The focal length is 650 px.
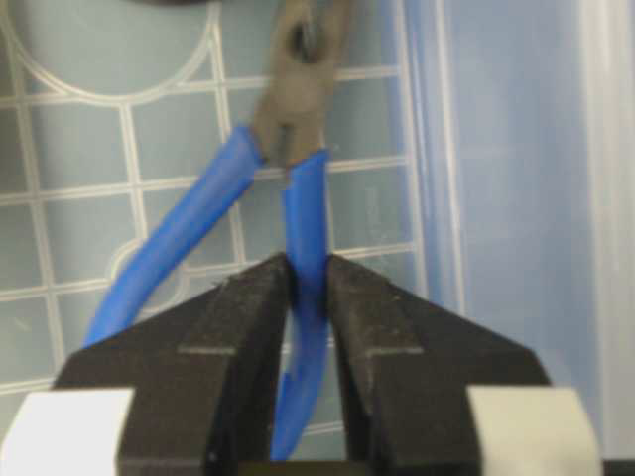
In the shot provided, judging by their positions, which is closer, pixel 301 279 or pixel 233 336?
pixel 233 336

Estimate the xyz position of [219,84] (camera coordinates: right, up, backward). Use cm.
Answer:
(-2.4, 4.2, -16.8)

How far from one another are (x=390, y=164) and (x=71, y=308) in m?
0.094

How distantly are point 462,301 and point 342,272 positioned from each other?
0.062m

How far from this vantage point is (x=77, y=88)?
164 mm

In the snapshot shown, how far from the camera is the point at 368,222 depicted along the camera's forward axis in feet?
0.587

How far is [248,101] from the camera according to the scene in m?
0.170

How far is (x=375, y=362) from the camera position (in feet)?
0.284

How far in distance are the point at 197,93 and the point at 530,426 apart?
126 millimetres

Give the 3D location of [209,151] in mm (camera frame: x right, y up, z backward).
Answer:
(-27, 25, -170)

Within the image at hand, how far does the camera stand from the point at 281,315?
0.140 meters

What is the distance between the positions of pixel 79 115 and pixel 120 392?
0.107 meters

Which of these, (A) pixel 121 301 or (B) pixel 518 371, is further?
(A) pixel 121 301

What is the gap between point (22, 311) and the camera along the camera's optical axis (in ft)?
0.554

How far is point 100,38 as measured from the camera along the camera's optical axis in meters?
0.163

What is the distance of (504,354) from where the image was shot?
86 mm
